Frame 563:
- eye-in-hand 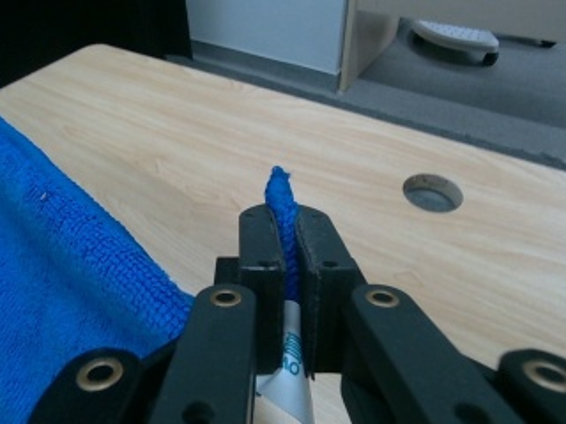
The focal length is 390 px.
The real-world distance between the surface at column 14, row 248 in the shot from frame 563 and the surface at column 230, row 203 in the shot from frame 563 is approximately 8.1 inches.
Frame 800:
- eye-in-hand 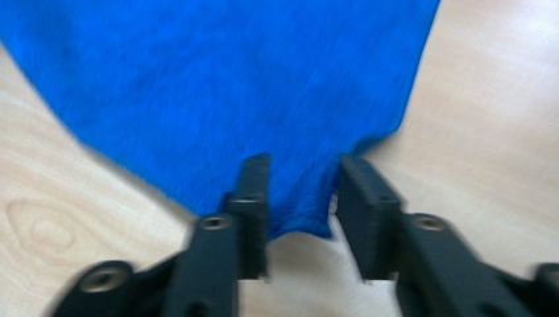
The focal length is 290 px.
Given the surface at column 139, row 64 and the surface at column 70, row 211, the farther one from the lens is the surface at column 139, row 64.
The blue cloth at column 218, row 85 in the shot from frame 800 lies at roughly 6.8 inches from the camera.
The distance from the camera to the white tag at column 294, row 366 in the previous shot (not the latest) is 3.2 inches.
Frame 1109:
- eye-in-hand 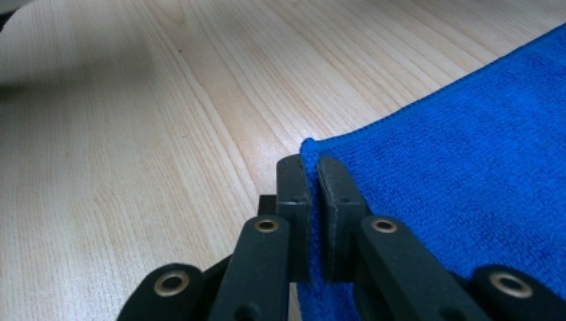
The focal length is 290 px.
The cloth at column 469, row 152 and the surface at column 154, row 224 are 5.0 inches apart.
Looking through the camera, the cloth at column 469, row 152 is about 4.2 inches away.
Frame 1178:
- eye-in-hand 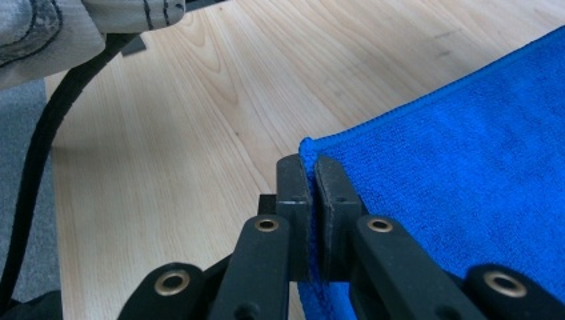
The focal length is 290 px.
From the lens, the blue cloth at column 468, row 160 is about 6.6 inches away.
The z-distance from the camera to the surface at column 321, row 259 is 3.2 inches.
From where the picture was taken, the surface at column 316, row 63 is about 9.3 inches away.
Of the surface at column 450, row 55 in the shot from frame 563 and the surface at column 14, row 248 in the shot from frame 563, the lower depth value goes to the surface at column 14, row 248 in the shot from frame 563.
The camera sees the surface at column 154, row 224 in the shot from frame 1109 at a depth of 4.8 inches.
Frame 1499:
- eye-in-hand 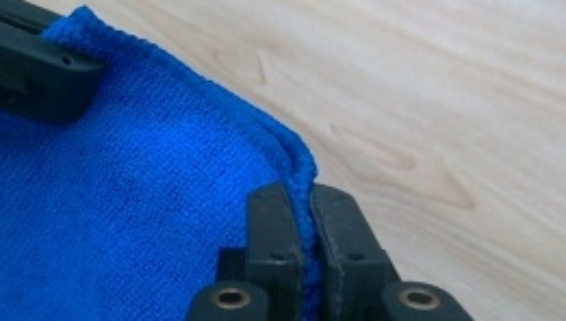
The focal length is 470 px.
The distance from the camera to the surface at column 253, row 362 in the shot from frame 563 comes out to 2.4 inches.
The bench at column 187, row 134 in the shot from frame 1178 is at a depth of 7.8 inches.
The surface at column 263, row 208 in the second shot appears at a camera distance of 2.9 inches.
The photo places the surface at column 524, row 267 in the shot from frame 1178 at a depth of 5.6 inches.
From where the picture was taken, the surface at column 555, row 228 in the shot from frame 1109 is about 3.5 inches away.
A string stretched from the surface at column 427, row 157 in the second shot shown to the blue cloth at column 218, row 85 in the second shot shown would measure 5.0 inches.
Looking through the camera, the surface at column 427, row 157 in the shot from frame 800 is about 6.0 inches away.
